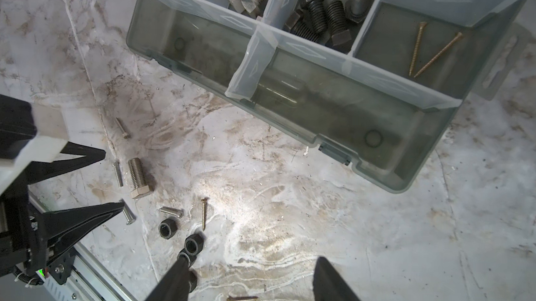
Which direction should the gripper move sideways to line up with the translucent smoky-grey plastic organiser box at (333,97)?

Right

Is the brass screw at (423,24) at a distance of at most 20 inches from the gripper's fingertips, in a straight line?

Yep

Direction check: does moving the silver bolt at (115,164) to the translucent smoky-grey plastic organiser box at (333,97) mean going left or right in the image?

Right

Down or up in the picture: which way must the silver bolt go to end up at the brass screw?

Up

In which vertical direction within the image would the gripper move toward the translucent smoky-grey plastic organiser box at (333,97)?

Up

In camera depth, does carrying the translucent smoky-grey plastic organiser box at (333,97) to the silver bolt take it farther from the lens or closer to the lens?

Farther

